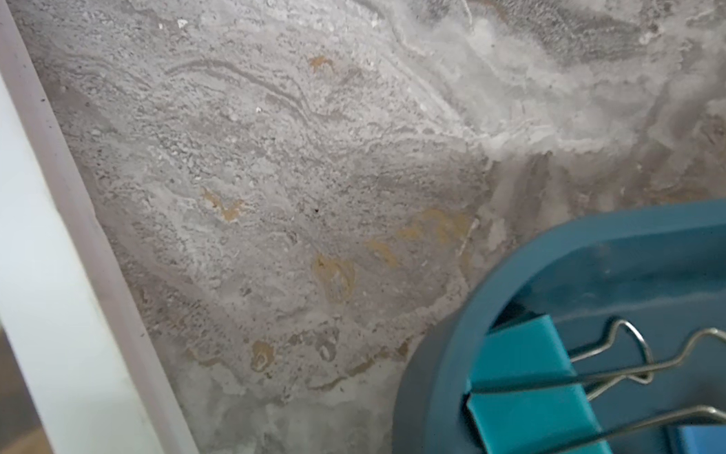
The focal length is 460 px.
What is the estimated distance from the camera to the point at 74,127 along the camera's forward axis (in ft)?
0.462

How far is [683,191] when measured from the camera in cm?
18.4

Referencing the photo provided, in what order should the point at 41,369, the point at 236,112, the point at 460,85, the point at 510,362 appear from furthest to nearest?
the point at 460,85 > the point at 236,112 > the point at 510,362 > the point at 41,369

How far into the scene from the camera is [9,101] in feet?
0.333

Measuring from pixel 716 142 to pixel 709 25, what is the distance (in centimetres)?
5.0

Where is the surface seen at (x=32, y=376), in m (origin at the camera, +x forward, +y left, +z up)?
(0.089, 0.068, -0.029)

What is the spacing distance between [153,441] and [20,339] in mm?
34

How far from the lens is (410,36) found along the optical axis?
0.175 m

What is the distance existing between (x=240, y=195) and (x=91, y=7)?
80 mm

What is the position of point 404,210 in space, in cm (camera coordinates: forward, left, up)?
(15.9, -1.3, 0.5)

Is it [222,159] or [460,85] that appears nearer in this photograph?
[222,159]

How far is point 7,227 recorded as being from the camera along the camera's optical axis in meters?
0.095

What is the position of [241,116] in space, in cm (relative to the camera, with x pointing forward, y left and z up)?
(15.4, 4.2, 3.5)

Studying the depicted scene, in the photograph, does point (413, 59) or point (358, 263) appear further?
point (413, 59)

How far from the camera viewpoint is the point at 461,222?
0.162m

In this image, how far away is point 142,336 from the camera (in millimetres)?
131

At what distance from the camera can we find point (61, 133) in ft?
0.457

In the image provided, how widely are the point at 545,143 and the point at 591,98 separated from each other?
2.8 cm

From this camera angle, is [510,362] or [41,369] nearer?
[41,369]

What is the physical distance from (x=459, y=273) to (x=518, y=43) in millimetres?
89

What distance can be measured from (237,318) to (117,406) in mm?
50

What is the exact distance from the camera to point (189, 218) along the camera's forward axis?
0.143m

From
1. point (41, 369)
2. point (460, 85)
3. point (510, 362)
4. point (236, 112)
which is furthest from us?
point (460, 85)
